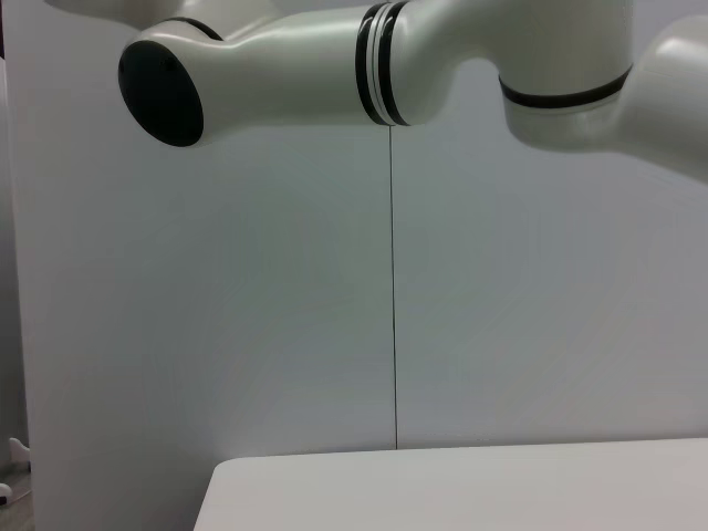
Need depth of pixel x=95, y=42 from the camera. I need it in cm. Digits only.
67.6
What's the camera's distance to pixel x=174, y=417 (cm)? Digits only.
76.8
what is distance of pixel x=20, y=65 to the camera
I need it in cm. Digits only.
68.7
